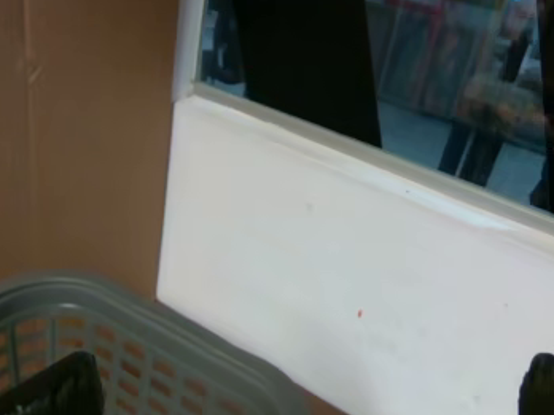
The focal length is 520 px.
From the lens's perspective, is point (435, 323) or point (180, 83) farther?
point (180, 83)

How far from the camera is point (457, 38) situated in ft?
1.82

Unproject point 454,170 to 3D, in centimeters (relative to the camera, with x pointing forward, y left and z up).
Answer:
(60.1, -21.1, 4.3)

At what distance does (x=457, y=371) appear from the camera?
25.28 inches

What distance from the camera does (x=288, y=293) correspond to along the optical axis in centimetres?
75.4

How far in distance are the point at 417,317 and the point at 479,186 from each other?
0.18 meters

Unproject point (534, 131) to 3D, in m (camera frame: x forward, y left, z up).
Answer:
(0.539, -0.278, 0.082)

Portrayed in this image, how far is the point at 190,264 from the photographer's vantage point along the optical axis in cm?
84.7

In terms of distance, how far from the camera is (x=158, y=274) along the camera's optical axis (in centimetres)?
88.1

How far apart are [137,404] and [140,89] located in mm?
392

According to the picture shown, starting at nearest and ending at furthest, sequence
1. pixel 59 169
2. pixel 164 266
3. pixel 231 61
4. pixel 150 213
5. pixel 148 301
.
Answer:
1. pixel 148 301
2. pixel 59 169
3. pixel 231 61
4. pixel 150 213
5. pixel 164 266

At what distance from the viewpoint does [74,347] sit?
495 millimetres

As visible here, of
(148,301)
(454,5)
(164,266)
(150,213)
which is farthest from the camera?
(164,266)

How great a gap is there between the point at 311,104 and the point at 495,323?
0.36 m

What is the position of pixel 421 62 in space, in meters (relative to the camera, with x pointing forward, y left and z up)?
(0.584, -0.166, 0.167)

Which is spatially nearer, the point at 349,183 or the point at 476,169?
the point at 476,169

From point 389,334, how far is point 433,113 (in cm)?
29.4

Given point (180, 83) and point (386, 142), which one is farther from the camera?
point (180, 83)

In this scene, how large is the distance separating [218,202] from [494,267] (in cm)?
39.4

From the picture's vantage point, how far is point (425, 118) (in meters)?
0.60

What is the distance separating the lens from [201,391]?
45.5 cm

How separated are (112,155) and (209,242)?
0.684 feet

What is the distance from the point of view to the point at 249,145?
712 mm
